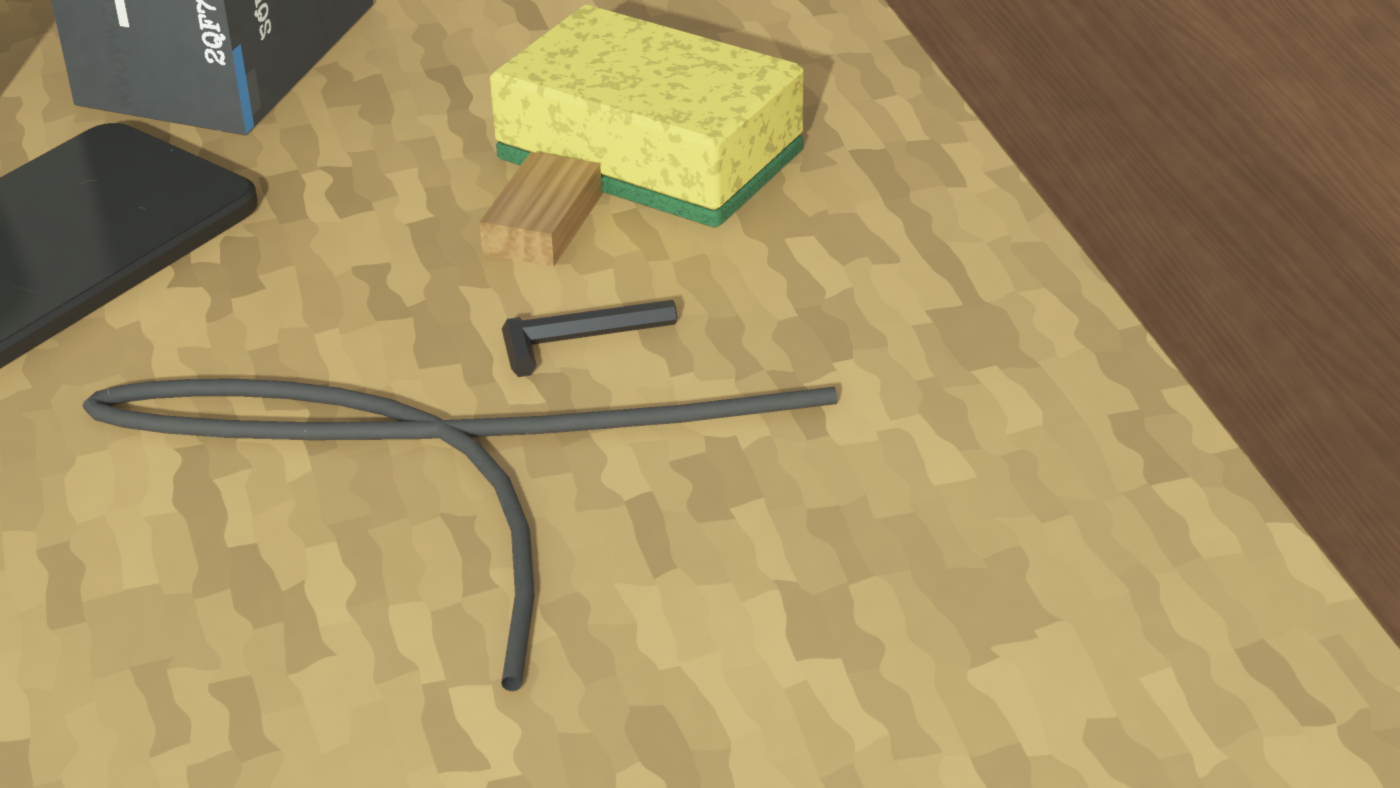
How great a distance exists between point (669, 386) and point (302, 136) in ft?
0.619

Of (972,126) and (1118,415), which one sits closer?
(1118,415)

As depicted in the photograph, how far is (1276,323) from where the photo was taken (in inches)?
82.25

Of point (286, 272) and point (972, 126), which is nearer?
point (286, 272)

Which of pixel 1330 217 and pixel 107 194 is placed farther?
pixel 1330 217

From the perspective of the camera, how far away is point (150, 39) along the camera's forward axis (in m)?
0.758

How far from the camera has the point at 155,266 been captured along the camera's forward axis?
2.305ft

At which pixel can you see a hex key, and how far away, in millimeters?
(579,327), 671 millimeters

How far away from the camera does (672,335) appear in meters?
0.674

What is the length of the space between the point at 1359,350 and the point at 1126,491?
1.518m

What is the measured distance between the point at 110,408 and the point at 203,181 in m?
0.114

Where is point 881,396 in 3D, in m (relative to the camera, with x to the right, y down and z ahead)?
(0.051, 0.001, 0.649)

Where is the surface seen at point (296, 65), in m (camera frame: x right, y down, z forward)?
(-0.139, -0.114, 0.793)

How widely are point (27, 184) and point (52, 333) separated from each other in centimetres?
7.7

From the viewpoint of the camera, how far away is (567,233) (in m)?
0.710

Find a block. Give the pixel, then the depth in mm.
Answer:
(541,209), 708 mm

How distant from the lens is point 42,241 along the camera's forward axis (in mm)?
707

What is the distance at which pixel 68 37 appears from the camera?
2.526ft

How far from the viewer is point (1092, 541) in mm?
598
